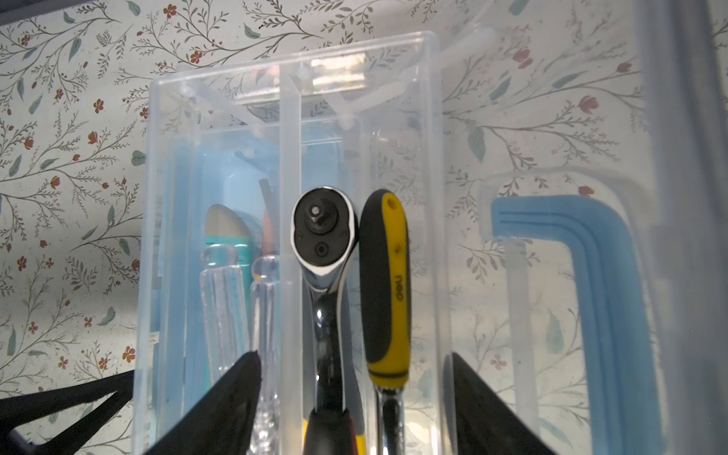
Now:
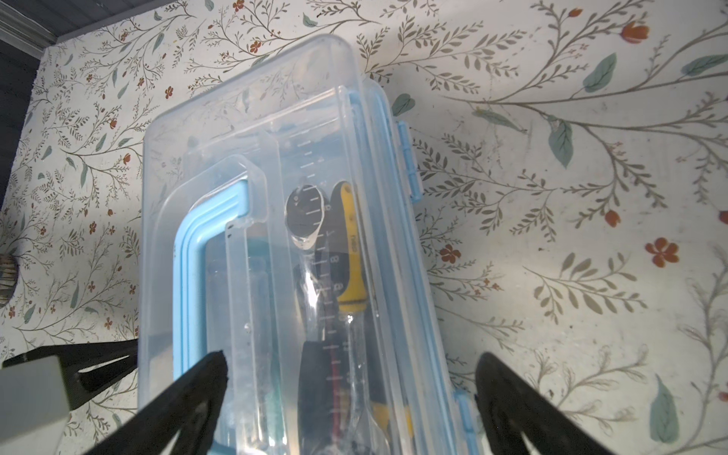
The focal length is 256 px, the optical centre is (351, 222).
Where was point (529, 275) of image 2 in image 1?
[462, 250]
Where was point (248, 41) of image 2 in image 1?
[187, 51]
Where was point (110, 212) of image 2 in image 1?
[44, 243]
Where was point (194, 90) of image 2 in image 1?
[131, 103]
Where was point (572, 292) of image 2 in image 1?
[492, 258]
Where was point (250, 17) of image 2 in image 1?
[185, 25]
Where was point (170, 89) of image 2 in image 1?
[99, 102]
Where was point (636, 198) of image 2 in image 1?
[529, 183]
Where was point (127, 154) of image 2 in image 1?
[55, 176]
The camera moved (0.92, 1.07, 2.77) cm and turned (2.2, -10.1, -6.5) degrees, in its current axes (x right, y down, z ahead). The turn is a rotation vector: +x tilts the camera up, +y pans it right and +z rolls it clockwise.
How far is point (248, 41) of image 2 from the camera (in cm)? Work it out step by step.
Same point in image 1: (187, 51)
Lens distortion: small, but non-square pixels can throw off triangulation
Estimated depth: about 32.0 cm
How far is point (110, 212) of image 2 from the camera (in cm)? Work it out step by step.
Same point in image 1: (44, 243)
Lens distortion: small
With the camera's turn undone = (44, 243) rotated by (-2.2, 10.1, 6.5) degrees = (134, 222)
Parallax in x = 134 - 110 = 24 px
Pixels from centre = 134 - 351 = -217 px
Depth = (focal length * move right - pixels from centre * move ahead) / parallax = (256 * 0.92 - (-217) * 2.77) / 24 = (235.52 - (-601.09)) / 24 = 836.61 / 24 = 34.9 cm
